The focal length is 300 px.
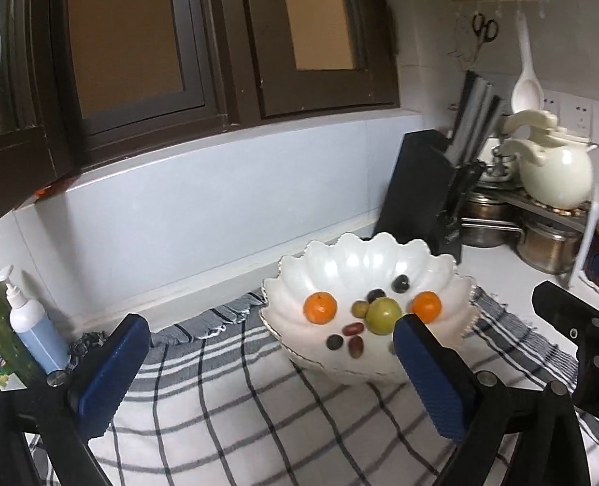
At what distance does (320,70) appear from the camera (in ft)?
1.604

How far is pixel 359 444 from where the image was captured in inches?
9.56

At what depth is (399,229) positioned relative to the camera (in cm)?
49.1

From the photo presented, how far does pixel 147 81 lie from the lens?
410 millimetres

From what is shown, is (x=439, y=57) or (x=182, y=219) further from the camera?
(x=439, y=57)

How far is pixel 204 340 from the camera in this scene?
1.281ft

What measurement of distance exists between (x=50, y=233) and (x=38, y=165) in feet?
0.362

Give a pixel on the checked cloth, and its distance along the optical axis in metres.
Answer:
(256, 435), 0.261 metres

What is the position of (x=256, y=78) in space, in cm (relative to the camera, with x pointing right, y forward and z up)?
(-6.7, 43.5, 27.3)

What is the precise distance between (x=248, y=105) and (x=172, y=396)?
0.444 meters

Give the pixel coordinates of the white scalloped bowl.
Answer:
(444, 275)

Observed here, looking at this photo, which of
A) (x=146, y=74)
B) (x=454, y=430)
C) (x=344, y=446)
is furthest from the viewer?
(x=146, y=74)

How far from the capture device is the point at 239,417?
0.923ft

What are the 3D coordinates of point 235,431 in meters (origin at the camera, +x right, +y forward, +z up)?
(-0.062, 0.265, -0.202)

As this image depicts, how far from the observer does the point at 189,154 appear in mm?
364

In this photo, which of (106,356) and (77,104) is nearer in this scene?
(106,356)

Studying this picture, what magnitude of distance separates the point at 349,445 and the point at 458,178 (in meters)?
0.357

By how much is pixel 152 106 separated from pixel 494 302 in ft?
2.129

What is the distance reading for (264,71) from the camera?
43.1 cm

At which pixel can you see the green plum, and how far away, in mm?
(384, 315), 353 mm

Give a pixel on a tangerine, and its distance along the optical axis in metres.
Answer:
(320, 307), 0.386 metres
